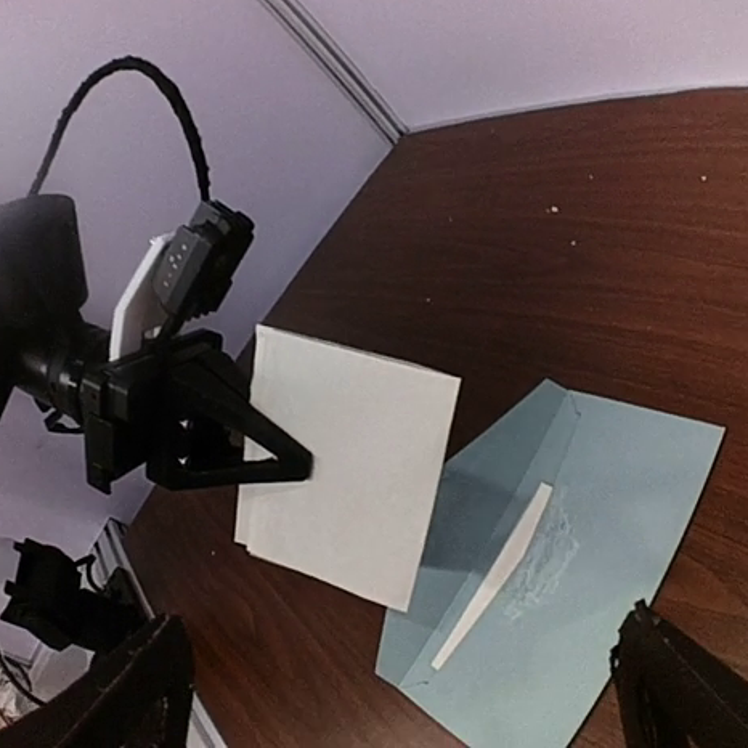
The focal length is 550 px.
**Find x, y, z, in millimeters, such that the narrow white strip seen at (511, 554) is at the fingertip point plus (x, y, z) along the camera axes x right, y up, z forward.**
[66, -60, 210]

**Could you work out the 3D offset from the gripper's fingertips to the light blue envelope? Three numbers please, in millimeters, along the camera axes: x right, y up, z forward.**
[129, -7, 197]

